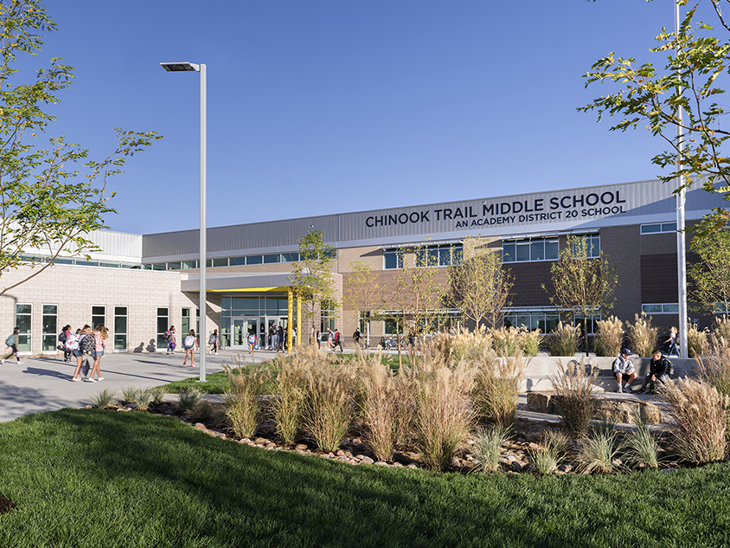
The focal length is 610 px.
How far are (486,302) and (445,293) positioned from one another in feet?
12.0

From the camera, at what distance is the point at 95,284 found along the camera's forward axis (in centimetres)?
3052

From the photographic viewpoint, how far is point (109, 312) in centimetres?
3103

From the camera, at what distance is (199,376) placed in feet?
54.7

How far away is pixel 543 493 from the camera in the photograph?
16.0 feet

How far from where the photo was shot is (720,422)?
6.00m

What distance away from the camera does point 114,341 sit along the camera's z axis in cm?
3125

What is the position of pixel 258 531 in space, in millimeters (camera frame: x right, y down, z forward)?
(-682, 1658, 3949)

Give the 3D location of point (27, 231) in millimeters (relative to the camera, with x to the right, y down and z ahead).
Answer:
(-2760, -346, 5168)

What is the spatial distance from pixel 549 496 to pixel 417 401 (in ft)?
7.38

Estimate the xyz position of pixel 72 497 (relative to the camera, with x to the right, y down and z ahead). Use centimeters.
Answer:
(-221, 169, 474)

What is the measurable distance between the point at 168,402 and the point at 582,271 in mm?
21113

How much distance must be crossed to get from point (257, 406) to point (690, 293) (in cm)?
2525

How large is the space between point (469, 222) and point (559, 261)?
6.24 m

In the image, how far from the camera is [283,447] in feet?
24.4

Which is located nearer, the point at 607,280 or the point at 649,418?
the point at 649,418

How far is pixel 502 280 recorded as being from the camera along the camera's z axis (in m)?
33.1

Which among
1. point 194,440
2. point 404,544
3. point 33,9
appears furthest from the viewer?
point 194,440

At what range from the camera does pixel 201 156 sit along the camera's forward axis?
16373 mm

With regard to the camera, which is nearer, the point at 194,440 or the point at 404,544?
the point at 404,544

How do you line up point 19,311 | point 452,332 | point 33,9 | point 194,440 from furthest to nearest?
point 19,311 → point 452,332 → point 194,440 → point 33,9

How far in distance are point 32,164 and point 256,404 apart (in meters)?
4.11

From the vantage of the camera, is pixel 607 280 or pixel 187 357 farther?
pixel 607 280
